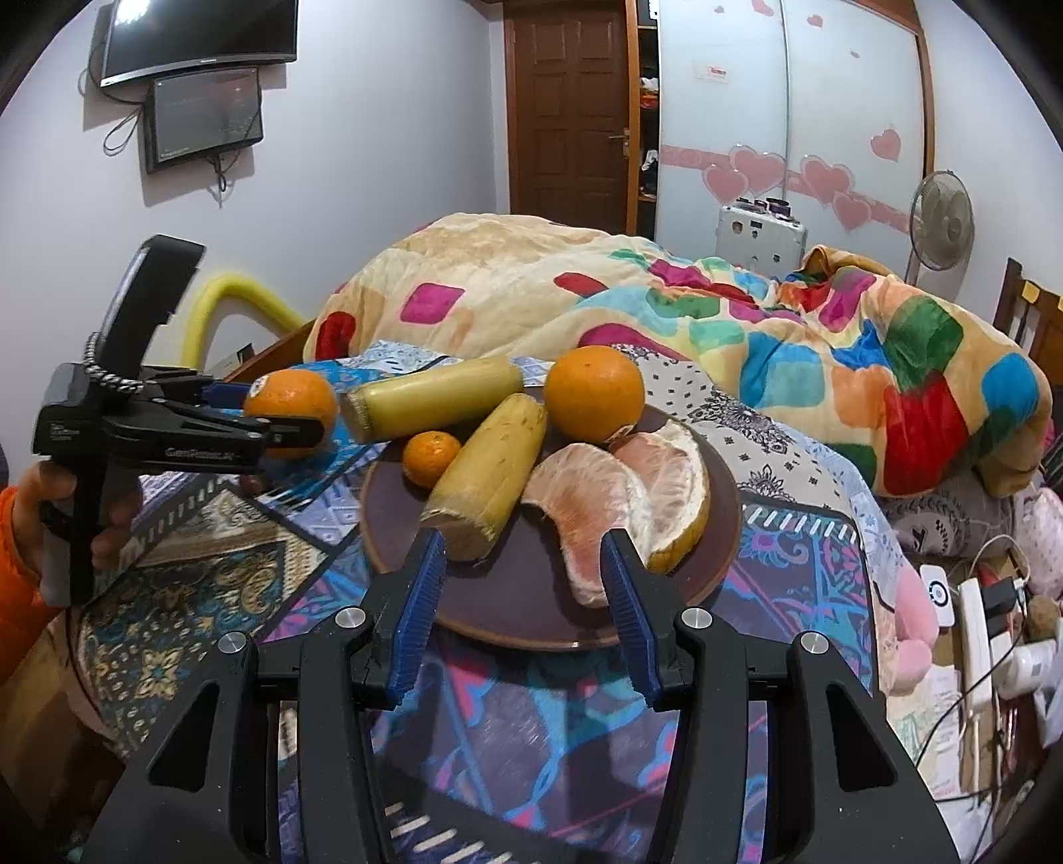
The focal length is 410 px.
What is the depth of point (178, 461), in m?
0.135
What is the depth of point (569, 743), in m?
0.119
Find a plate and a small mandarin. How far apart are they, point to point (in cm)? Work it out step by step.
Plate: pixel (720, 532), depth ≈ 17.3 cm
Small mandarin: pixel (430, 458), depth ≈ 21.1 cm
Gap across the image ≈ 14.4 cm
Depth gap = 21.1 - 17.3 = 3.8 cm
Straight-line distance = √(gap across the image² + depth gap²) = √(14.4² + 3.8²) = 14.9 cm
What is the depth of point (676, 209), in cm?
163.9
